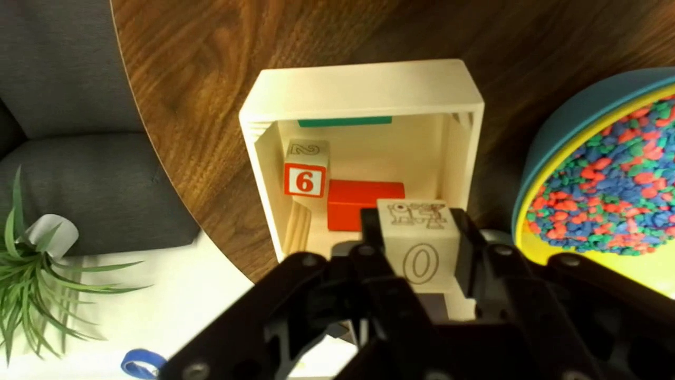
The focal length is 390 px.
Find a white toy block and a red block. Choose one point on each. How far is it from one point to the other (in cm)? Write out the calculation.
White toy block: pixel (306, 162), depth ≈ 26.8 cm
Red block: pixel (355, 196), depth ≈ 29.9 cm
Gap across the image ≈ 4.2 cm
Depth gap = 29.9 − 26.8 = 3.1 cm
Distance = √(gap across the image² + depth gap²) = √(4.2² + 3.1²) = 5.2 cm
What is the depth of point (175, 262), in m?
1.096
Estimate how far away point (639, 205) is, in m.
0.256
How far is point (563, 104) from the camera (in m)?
0.262
